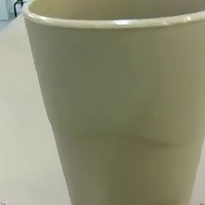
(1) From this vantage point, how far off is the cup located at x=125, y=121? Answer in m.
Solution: 0.12
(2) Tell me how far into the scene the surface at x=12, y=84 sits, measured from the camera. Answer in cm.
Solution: 43
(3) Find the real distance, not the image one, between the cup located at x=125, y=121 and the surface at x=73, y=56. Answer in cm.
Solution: 3
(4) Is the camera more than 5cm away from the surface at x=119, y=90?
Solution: yes
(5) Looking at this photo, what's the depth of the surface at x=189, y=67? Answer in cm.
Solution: 12
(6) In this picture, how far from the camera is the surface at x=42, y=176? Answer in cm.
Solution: 28
